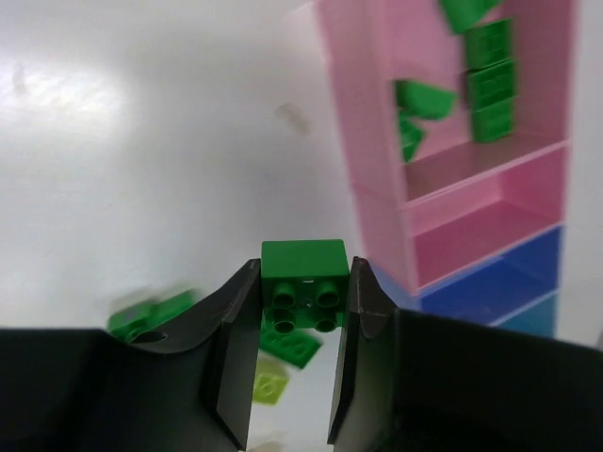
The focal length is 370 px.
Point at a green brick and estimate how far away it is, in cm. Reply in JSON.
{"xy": [488, 44], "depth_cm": 29.8}
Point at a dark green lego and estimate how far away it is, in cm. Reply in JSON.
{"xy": [304, 272], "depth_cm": 13.0}
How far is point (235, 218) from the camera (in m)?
0.290
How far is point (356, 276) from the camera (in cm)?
12.1
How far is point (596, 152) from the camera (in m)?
0.423
